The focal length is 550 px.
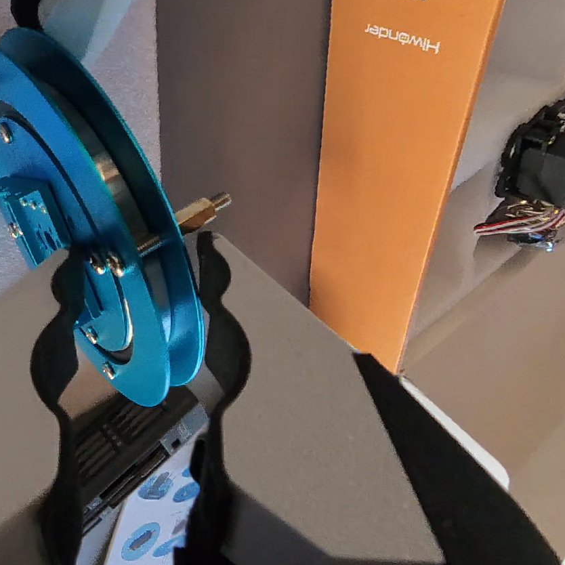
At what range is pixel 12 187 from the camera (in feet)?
0.489

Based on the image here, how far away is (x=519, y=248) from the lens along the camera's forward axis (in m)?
0.512

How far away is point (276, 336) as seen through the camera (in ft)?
0.333

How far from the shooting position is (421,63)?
0.283 metres
